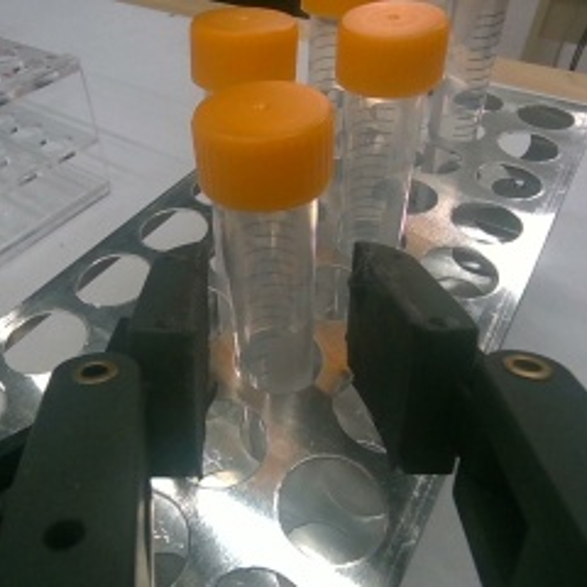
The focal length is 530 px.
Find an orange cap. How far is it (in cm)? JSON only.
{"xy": [262, 123], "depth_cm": 7.5}
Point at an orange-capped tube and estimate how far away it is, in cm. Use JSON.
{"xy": [243, 37], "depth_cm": 9.6}
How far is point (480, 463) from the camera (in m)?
0.070
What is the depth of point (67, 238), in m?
0.263
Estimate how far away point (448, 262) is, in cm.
13.3
